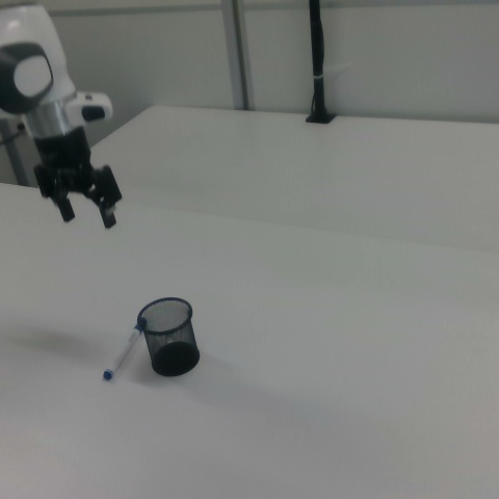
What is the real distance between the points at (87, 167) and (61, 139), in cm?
6.0
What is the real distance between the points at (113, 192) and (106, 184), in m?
0.025
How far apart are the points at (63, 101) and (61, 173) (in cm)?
12.9
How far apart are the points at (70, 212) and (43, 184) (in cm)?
6.5
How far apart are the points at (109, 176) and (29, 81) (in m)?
0.198
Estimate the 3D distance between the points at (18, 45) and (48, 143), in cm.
15.7
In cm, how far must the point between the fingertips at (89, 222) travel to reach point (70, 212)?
4.5
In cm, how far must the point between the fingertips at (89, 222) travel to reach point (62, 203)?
5.6
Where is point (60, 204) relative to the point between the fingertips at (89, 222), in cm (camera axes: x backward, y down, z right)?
0.2, -3.1, -4.8
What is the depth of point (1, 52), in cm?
79.0
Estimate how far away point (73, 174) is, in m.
0.976
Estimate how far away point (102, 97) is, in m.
0.945
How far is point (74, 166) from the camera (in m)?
0.963
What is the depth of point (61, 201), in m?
1.041
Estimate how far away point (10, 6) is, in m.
0.833
